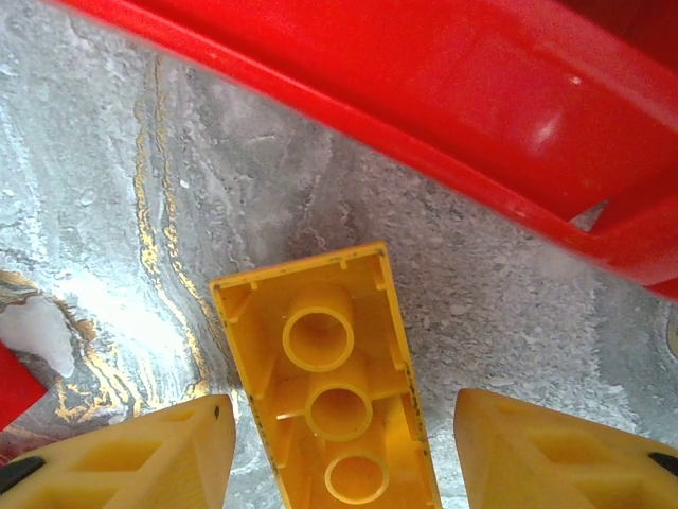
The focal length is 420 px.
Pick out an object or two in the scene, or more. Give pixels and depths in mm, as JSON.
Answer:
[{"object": "long yellow block", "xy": [334, 392], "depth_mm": 87}]

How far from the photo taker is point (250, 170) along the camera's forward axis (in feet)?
0.30

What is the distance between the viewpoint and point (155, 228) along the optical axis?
0.09m

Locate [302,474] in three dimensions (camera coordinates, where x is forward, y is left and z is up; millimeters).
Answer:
(90, 8, -48)

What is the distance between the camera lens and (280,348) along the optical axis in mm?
89

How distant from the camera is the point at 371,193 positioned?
0.300 feet

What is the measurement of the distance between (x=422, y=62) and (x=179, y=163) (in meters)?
0.06

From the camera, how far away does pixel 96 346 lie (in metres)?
0.10

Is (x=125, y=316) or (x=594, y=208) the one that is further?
(x=125, y=316)

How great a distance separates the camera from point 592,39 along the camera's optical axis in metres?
0.04

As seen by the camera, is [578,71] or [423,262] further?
[423,262]

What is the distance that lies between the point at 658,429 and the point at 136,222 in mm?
140

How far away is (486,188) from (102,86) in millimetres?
80

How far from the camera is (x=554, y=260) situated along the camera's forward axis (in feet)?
0.31

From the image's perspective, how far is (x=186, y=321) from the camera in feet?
0.33

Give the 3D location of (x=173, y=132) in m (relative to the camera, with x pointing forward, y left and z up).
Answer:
(0.088, 0.036, 0.026)

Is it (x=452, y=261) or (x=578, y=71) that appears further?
(x=452, y=261)
